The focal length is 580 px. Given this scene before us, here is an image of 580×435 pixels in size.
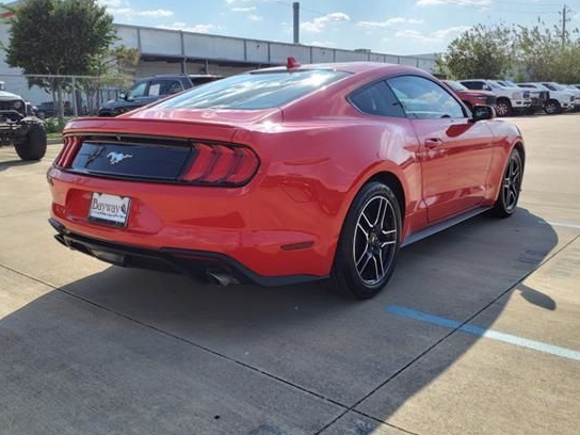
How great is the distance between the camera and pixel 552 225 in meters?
5.76

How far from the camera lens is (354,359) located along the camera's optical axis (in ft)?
9.72

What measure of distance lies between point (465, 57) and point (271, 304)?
4671 centimetres

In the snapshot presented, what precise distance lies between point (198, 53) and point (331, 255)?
4069 centimetres

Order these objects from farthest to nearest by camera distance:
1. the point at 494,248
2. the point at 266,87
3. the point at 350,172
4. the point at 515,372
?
the point at 494,248, the point at 266,87, the point at 350,172, the point at 515,372

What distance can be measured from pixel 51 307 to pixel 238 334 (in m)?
1.28

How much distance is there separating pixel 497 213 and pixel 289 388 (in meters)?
4.02

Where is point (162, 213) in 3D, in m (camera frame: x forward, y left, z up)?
(3.08, 0.68, 0.02)

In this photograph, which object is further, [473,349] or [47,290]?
[47,290]

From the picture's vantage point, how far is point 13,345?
314 centimetres

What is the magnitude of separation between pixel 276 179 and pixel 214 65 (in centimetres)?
4336

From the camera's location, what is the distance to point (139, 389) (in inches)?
105

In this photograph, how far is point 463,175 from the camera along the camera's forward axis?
4.83 meters

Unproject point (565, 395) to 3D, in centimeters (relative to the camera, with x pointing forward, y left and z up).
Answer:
(265, -124, -80)

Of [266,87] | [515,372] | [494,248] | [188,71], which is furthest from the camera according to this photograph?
[188,71]

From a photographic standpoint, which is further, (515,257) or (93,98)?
(93,98)

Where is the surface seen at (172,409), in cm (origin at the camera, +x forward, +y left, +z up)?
(251, 51, -83)

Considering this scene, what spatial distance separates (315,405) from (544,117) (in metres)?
27.9

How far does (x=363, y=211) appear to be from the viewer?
3.56 meters

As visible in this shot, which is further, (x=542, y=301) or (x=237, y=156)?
(x=542, y=301)

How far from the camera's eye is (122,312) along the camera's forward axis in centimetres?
357

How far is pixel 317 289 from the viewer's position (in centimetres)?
397

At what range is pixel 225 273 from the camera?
302cm
